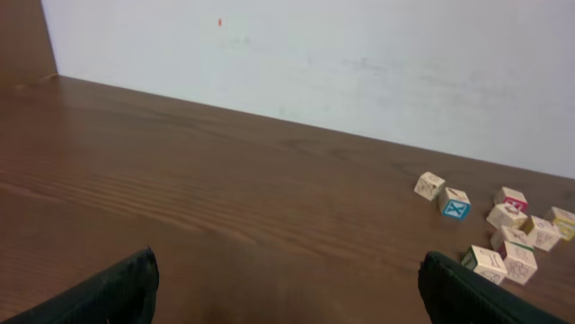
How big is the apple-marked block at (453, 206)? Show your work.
Real size ≈ 4.0 cm
Endpoints: (451, 216), (458, 190)
Apparent size = √((458 − 451)² + (216 − 190)²) = 27 px
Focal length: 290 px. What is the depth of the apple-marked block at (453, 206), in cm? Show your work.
Depth = focal length × real size ÷ apparent size = 290 × 4.0 ÷ 27 = 43.0 cm
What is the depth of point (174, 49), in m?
0.576
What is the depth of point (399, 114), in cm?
58.8
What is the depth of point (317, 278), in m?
0.295
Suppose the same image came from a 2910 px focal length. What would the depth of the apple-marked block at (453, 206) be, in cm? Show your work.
Depth = focal length × real size ÷ apparent size = 2910 × 4.0 ÷ 27 = 431.1 cm
